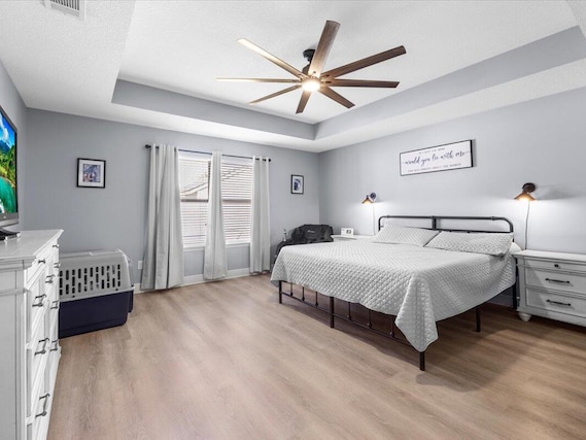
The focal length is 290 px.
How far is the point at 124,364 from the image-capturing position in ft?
7.55

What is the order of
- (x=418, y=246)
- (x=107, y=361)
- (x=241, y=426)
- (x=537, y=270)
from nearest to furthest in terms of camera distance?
(x=241, y=426) → (x=107, y=361) → (x=537, y=270) → (x=418, y=246)

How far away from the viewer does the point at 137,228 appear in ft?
13.8

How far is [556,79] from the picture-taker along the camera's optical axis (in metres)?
2.81

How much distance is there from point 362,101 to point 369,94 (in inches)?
11.1

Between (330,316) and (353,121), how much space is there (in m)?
2.90

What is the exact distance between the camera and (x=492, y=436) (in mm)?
1519

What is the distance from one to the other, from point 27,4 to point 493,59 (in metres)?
3.82

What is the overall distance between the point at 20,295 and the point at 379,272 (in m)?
2.18

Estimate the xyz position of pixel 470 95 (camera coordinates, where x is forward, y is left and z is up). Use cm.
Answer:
(318, -192, 135)

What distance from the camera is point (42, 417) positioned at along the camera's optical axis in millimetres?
1427

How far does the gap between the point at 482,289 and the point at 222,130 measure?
3.88 m

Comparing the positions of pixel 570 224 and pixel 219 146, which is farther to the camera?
pixel 219 146

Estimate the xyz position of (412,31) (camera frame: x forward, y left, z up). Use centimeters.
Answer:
(251, -103, 162)

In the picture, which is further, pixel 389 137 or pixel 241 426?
pixel 389 137

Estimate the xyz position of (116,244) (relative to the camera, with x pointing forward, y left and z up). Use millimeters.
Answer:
(4044, 2417, -339)

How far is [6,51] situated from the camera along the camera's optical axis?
2281mm

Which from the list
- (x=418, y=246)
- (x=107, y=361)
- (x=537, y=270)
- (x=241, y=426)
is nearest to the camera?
(x=241, y=426)

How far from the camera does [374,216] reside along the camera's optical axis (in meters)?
5.10

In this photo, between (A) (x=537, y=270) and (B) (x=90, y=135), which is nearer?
(A) (x=537, y=270)

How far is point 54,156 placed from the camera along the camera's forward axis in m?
3.62

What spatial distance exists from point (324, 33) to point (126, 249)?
373 centimetres

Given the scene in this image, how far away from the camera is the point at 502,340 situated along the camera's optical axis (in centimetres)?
263
